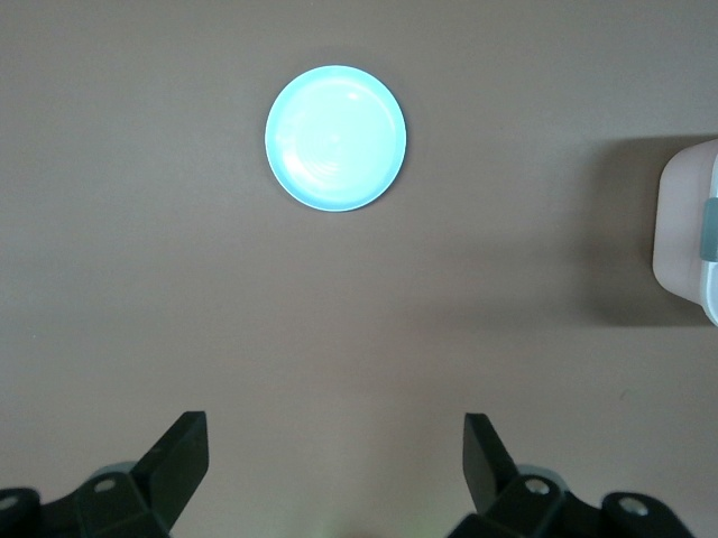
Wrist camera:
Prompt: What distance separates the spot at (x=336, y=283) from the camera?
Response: 61.8 centimeters from the camera.

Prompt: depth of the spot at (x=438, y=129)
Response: Roughly 57.7 centimeters.

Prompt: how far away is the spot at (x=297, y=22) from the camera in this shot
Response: Somewhere near 56.2 centimeters.

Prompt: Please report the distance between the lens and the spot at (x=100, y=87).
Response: 58.6 centimeters or so.

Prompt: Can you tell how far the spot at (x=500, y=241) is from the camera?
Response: The depth is 59.8 centimeters.

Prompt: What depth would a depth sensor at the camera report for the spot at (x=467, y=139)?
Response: Maybe 57.7 centimeters.

